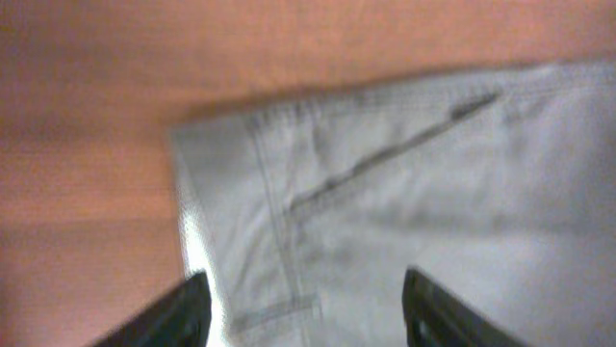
How far forward until the jaws are level with the grey shorts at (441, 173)?
(A) 107 mm
(B) 199 mm
(C) 685 mm
(D) 369 mm
-> A
Is the grey shorts located on the left relative to the gripper in this image?
(A) No
(B) Yes
-> A
